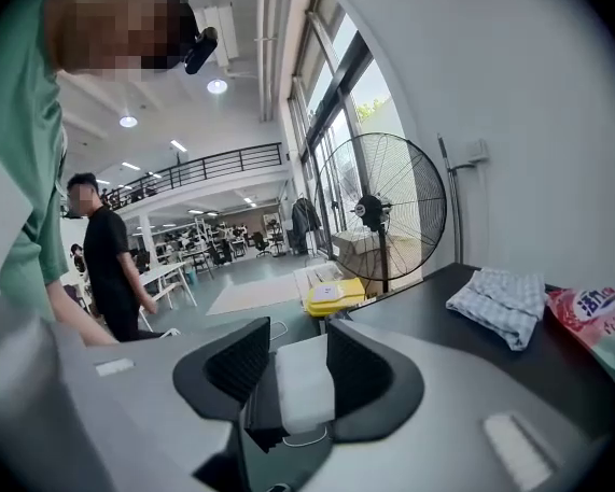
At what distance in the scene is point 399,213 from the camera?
0.849m

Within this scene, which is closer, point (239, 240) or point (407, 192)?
point (407, 192)

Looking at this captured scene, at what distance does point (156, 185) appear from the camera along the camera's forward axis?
13.367 ft

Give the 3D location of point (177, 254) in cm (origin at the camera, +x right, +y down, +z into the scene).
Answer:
(-418.9, 32.1, 437.6)

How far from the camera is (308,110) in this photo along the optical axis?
9.145ft

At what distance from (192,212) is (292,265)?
188.80 inches

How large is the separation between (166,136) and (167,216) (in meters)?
3.044

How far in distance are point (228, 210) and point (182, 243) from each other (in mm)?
2115

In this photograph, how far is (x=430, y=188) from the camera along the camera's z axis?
678 mm

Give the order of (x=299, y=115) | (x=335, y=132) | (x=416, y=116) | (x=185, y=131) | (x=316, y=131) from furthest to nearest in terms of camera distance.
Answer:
1. (x=185, y=131)
2. (x=299, y=115)
3. (x=316, y=131)
4. (x=335, y=132)
5. (x=416, y=116)

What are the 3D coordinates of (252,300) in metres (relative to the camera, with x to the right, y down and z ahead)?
(-0.831, 0.846, 2.347)

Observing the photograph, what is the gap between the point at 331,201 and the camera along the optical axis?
2.828 metres

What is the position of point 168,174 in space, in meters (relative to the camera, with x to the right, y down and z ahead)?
(-4.615, -2.333, 4.083)

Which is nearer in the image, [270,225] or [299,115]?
[299,115]

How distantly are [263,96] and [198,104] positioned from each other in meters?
2.446

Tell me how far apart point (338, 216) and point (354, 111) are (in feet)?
5.034

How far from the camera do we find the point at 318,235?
13.616 ft

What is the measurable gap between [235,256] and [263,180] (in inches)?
111.82

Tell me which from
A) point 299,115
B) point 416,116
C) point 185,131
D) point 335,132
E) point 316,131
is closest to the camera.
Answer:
point 416,116

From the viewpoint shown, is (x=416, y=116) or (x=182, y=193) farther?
(x=182, y=193)

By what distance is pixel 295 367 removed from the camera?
0.265 m

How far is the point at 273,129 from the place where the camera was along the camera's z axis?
14.791 ft

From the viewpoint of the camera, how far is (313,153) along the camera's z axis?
3093mm
